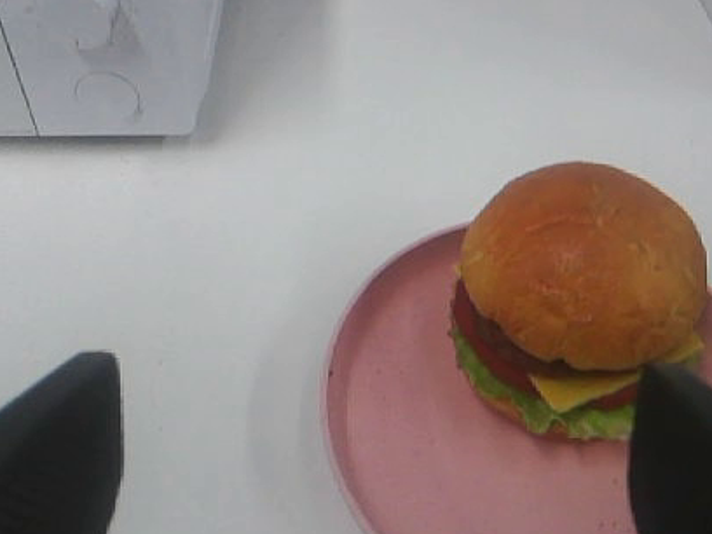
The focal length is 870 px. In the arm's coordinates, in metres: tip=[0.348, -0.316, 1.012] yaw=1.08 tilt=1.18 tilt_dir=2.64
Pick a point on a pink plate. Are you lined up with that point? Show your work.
Pink plate: pixel (402, 486)
Spot straight below the gripper: below the picture
Error right in the picture ≈ 0.020 m
Error up in the picture ≈ 0.122 m
Picture right, in the arm's axes = (cos(yaw), sin(yaw)) = (cos(1.08), sin(1.08)) = (0.471, 0.882)
Picture up, in the arm's axes = (-sin(yaw), cos(yaw)) = (-0.882, 0.471)
Move = error right · picture right + error up · picture up = 0.020 · (0.471, 0.882) + 0.122 · (-0.882, 0.471) = (-0.098, 0.075) m
Target = tip + move = (0.348, -0.316) + (-0.098, 0.075) = (0.250, -0.241) m
Length of the move = √((-0.098)² + 0.075²) = 0.123 m
Lined up (within 0.02 m)? 0.123 ≥ 0.02, so no
